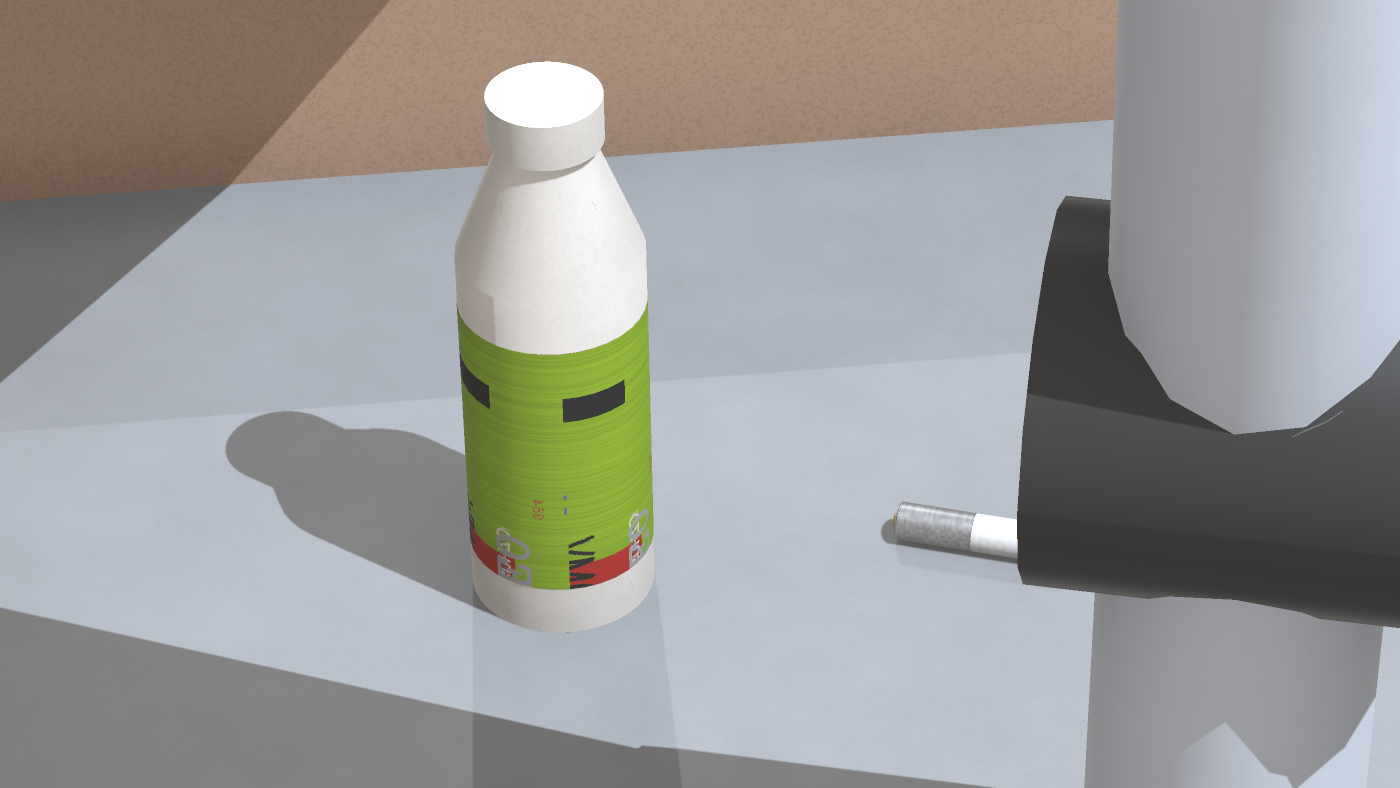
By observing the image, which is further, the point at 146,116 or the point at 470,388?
the point at 146,116

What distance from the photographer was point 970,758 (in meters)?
1.138

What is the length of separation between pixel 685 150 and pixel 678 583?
0.208 m

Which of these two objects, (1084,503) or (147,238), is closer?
(1084,503)

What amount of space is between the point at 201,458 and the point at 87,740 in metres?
0.120

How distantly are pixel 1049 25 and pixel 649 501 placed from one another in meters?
0.252

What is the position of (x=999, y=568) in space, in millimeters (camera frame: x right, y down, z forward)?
(81, 47, 1199)

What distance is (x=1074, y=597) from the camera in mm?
1189

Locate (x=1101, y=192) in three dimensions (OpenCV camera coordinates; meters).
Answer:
(0.122, -0.061, 1.340)

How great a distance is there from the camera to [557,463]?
1.145 m

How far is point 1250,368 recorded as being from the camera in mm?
885

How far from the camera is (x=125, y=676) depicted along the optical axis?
1.168m

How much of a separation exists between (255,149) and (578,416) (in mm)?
244

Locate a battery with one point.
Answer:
(956, 529)

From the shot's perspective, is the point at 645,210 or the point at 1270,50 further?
the point at 645,210

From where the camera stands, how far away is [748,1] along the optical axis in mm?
1330

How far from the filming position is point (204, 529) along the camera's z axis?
121.7 cm

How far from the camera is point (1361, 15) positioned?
0.821 metres
